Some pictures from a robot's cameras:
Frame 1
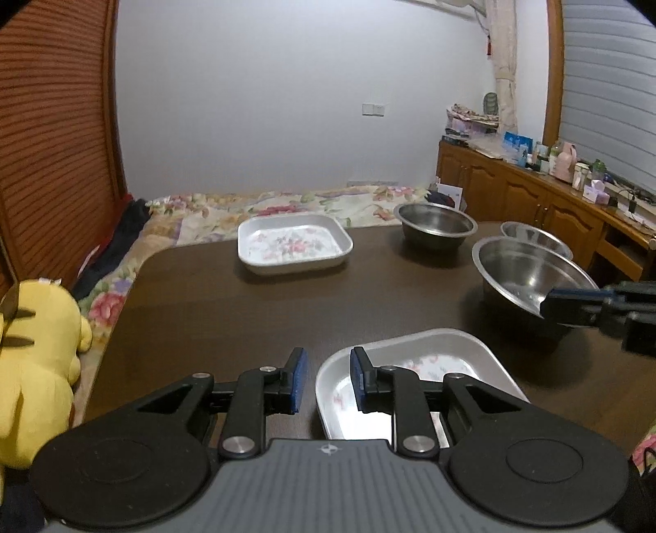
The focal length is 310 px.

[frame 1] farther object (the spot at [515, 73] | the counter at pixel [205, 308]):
spot at [515, 73]
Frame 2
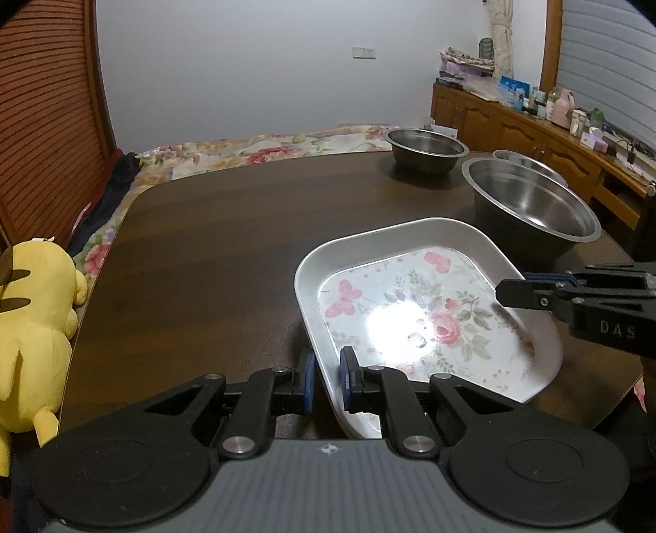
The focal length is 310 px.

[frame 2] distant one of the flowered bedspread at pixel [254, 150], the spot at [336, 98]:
spot at [336, 98]
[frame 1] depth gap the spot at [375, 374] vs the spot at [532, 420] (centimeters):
5
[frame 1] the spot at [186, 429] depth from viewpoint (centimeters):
6
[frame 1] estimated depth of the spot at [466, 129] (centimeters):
182
